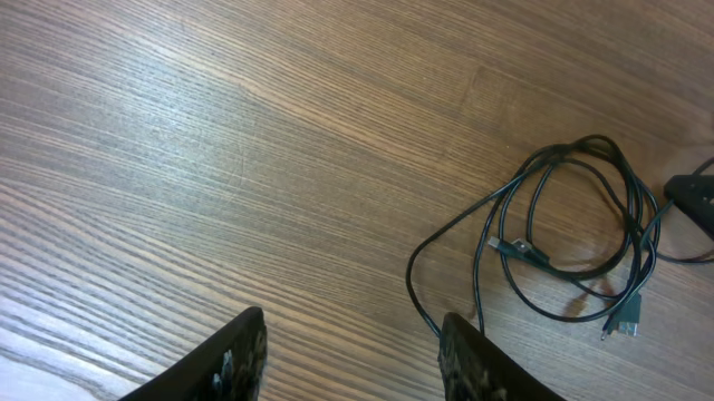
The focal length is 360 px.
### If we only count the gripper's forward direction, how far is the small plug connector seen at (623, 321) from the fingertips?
In the gripper's forward direction, the gap from the tips to the small plug connector seen at (623, 321) measures 16.2 cm.

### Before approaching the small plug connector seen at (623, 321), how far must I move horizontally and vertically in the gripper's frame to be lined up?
To center the small plug connector seen at (623, 321) on the tool axis, the gripper moves 23.0 cm right and 15.7 cm down.

